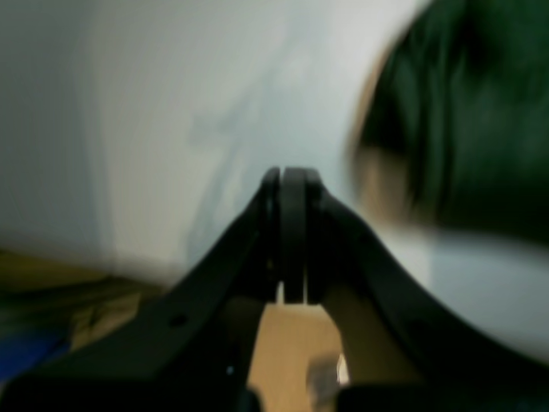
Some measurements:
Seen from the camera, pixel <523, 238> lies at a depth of 22.4 centimetres.
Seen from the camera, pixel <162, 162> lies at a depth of 24.9 centimetres.
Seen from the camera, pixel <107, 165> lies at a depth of 25.1 centimetres.
